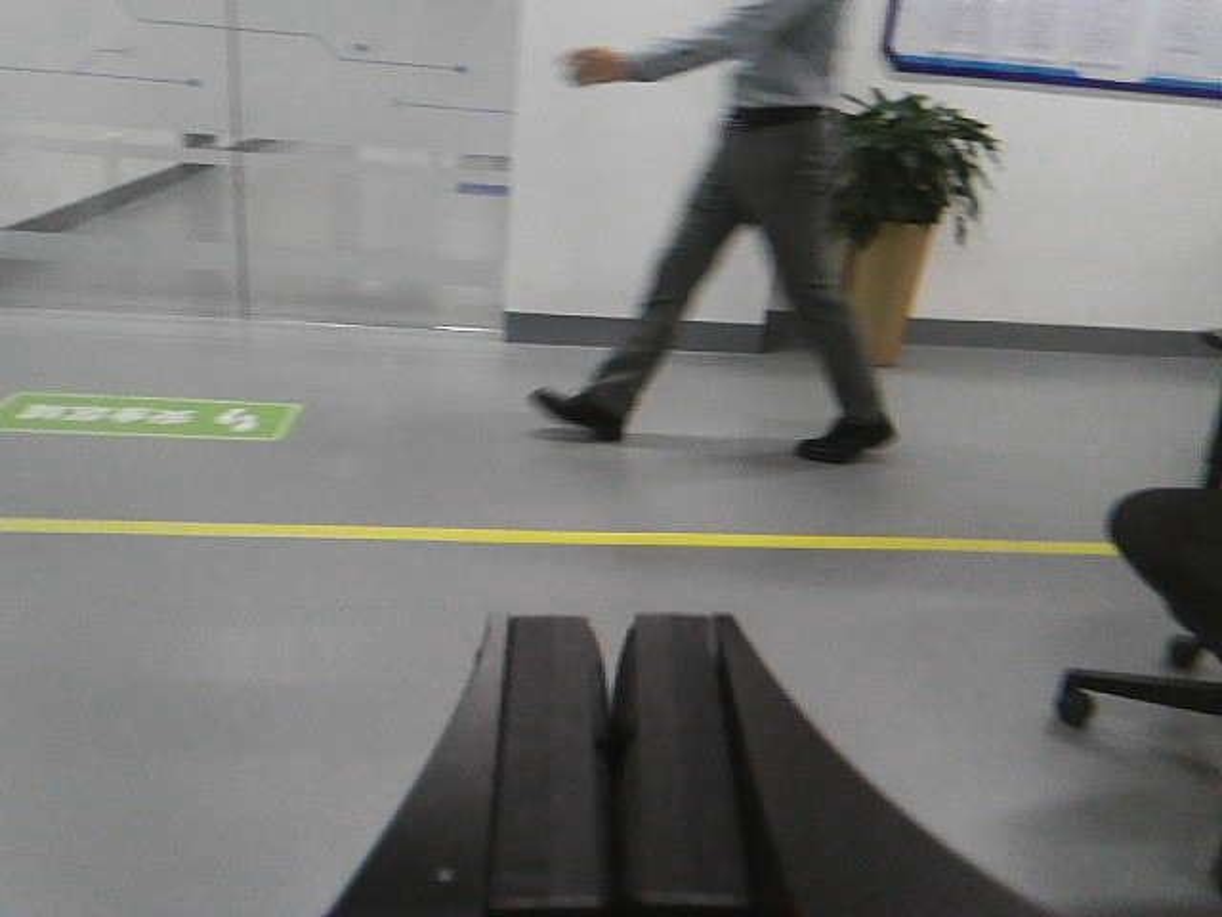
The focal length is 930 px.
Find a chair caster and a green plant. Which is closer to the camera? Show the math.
Chair caster: at (1075, 705), depth ≈ 152.9 cm
Green plant: at (913, 151), depth ≈ 310.6 cm
Compare the depths: 152.9 < 310.6
Answer: chair caster
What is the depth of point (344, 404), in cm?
267.4
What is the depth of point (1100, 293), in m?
3.839
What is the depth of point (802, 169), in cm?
201.8
